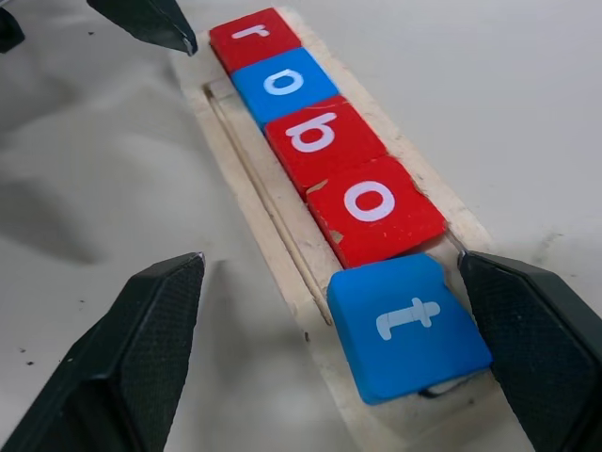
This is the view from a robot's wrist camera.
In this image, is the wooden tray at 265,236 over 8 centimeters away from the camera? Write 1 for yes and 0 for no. 1
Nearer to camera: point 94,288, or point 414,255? Point 414,255.
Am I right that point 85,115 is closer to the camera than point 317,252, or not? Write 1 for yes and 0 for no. 0
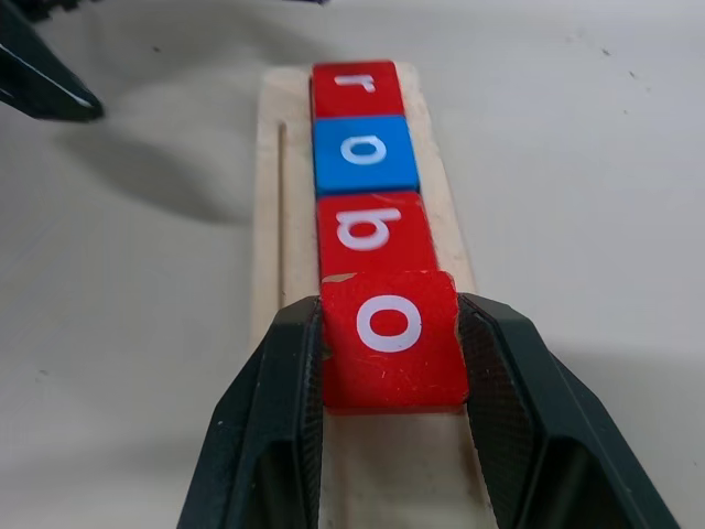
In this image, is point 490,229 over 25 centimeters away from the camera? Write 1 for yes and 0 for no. 0
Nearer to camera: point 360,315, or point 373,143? Point 360,315.
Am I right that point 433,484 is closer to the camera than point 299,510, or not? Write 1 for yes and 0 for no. 0
